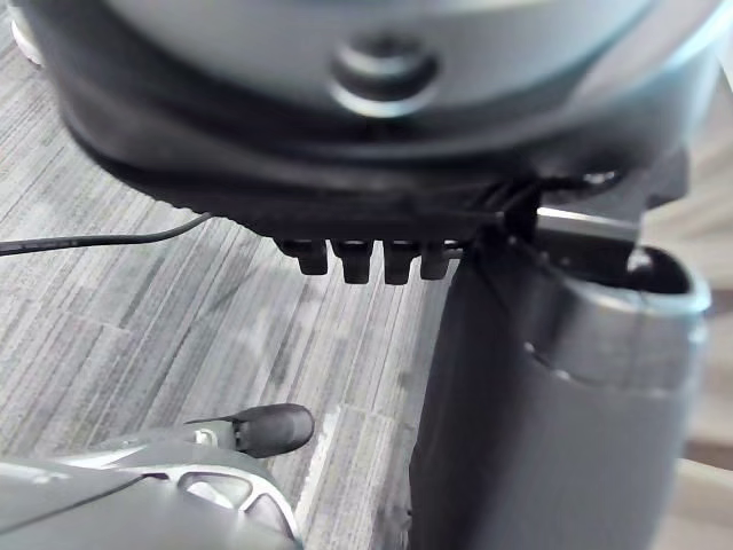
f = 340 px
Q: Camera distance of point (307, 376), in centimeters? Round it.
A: Depth: 59 centimeters.
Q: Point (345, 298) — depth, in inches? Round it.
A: The depth is 25 inches.
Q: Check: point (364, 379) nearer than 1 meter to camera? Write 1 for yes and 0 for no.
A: 1
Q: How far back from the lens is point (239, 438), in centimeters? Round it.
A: It's about 48 centimeters away.
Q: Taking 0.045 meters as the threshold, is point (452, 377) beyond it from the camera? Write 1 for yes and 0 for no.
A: 1
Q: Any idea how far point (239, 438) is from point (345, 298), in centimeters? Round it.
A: I get 28 centimeters.
